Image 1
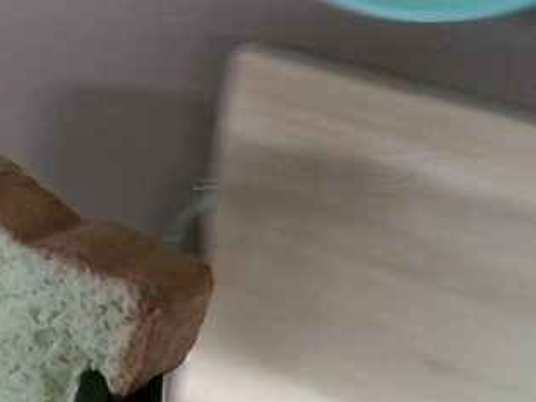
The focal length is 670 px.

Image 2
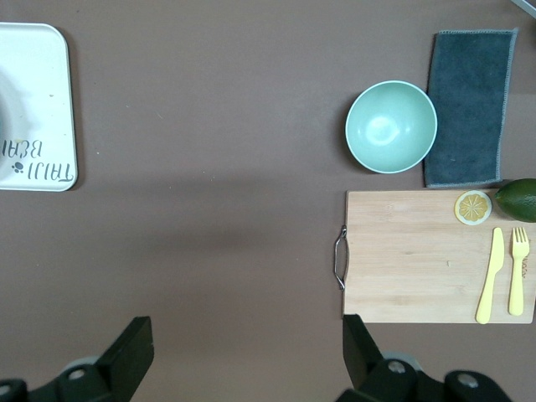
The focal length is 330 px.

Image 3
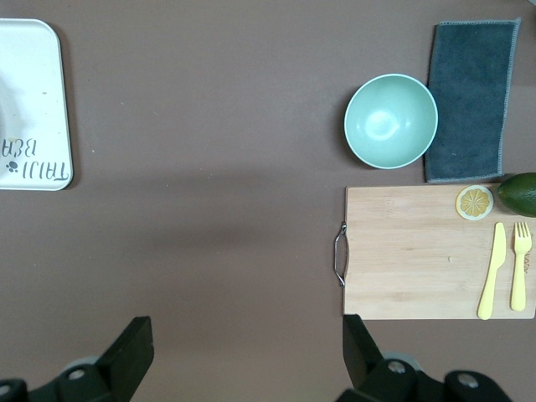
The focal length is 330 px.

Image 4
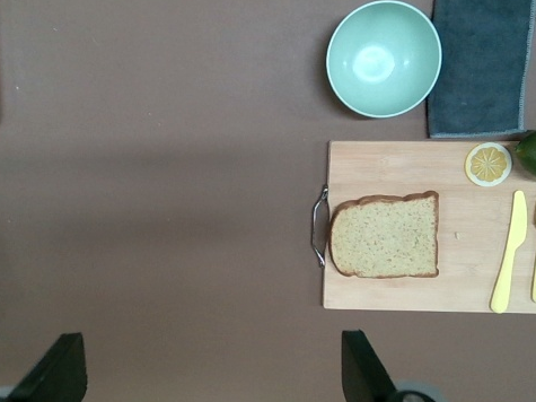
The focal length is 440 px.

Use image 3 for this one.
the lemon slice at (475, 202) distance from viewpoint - 51.9 cm.
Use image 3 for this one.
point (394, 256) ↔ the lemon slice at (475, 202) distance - 15.5 cm.
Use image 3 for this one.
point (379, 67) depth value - 49.6 cm.
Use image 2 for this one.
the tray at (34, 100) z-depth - 53.3 cm.
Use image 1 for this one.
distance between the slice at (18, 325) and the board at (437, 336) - 17.3 cm.
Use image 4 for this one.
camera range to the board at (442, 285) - 61.7 cm.
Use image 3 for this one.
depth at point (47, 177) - 54.3 cm.
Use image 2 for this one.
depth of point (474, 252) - 54.1 cm.
